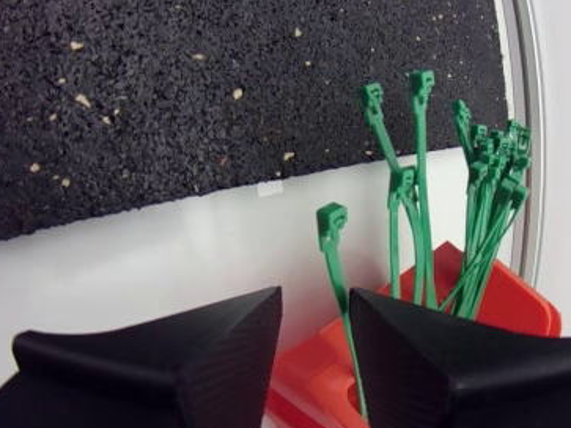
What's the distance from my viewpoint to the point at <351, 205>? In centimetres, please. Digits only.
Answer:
20.8
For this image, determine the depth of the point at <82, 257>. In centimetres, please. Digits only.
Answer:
12.4
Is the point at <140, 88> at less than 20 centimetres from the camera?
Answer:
yes
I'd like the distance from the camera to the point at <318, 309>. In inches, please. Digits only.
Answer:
8.1
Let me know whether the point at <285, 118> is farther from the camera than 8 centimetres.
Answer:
yes
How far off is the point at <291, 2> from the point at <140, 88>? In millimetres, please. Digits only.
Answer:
86
